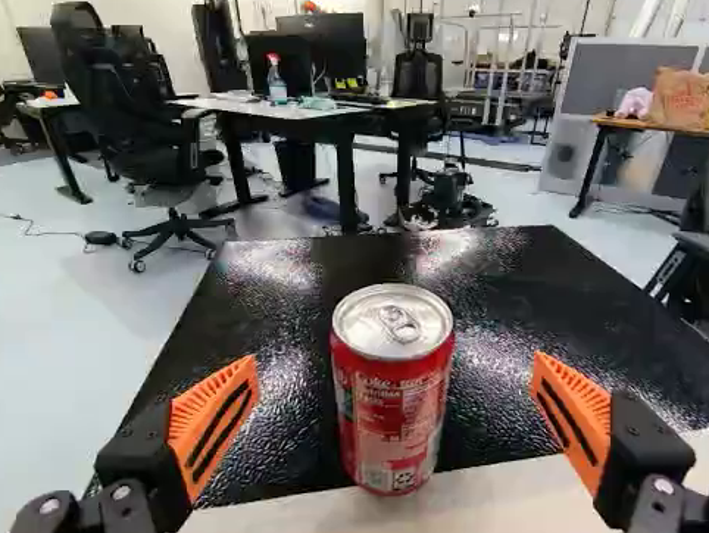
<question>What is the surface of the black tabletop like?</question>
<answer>It has a bumpy, pebbled texture that reflects the light.</answer>
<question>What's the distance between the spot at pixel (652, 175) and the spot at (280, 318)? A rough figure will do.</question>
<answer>3.5m.</answer>
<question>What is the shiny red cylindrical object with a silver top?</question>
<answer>A soda can</answer>
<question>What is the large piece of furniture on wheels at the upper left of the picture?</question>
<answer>An office chair</answer>
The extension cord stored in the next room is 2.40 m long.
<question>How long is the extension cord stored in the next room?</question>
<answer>The extension cord is 2.40 m long.</answer>
